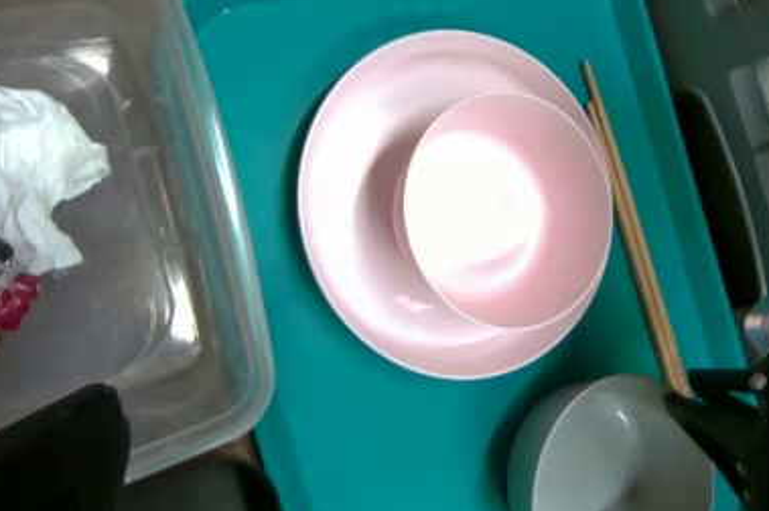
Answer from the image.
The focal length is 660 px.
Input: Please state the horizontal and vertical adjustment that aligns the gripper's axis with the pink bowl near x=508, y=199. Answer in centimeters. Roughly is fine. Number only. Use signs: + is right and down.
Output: (4, 10)
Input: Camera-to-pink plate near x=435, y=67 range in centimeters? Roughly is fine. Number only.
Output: 36
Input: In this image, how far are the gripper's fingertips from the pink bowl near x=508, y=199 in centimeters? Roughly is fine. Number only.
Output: 29
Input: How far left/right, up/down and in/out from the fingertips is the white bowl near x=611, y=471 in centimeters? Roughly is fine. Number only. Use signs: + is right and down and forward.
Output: (10, 25, 21)
